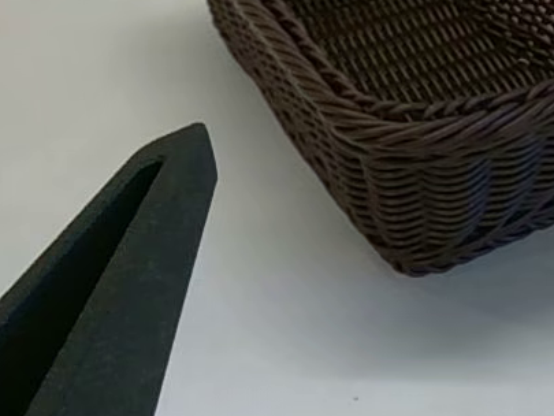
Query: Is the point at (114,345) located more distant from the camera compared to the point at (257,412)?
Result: no
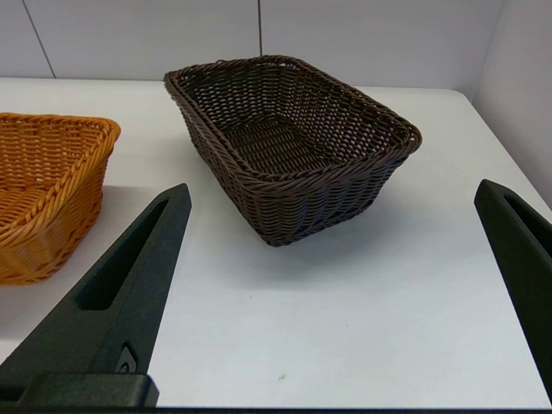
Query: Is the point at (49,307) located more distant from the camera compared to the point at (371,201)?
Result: no
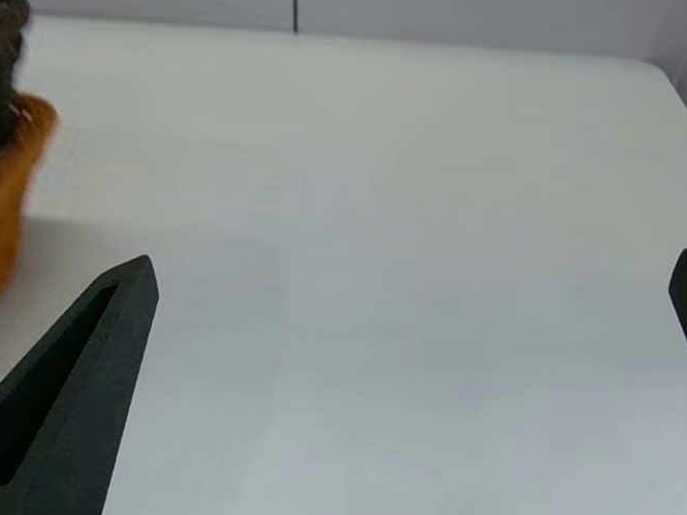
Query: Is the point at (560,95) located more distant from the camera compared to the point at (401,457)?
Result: yes
